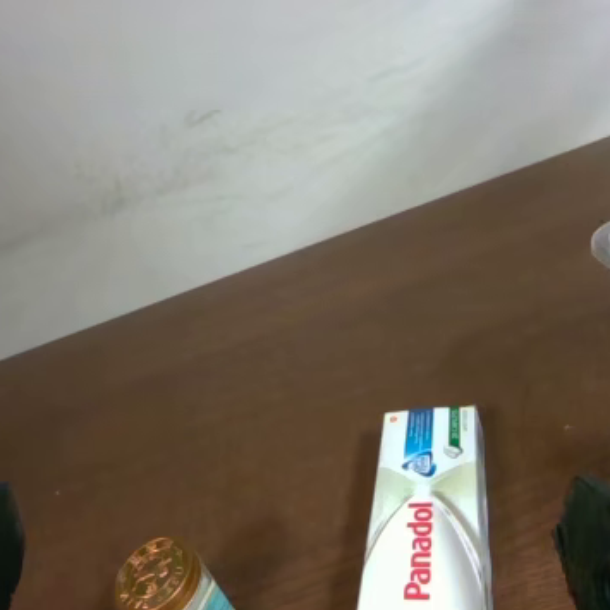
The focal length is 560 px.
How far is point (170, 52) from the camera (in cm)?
53.3
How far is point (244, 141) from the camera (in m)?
0.574
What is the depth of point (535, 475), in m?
0.284
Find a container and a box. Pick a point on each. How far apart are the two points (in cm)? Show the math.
Container: at (165, 586), depth ~ 22.9 cm
Box: at (425, 566), depth ~ 23.3 cm
Offset in the image plane ~ 10.8 cm
Depth offset = 23.3 - 22.9 = 0.4 cm
Total distance = sqrt(offset in the image plane**2 + depth offset**2) = sqrt(10.8**2 + 0.4**2) = 10.8 cm
